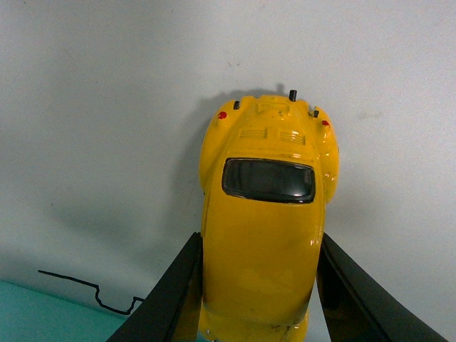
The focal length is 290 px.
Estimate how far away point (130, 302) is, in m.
0.153
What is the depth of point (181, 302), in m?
0.067
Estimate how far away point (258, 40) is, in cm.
10.0
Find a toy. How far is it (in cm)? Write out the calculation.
Pixel: (269, 159)
Edge pixels: (203, 215), (324, 216)
Size in the image = sqrt((324 - 203)**2 + (216 - 215)**2) = 121 px
Real size ~ 3.5 cm
Depth = focal length * real size / size in the image = 290 * 3.5 / 121 = 8.4 cm
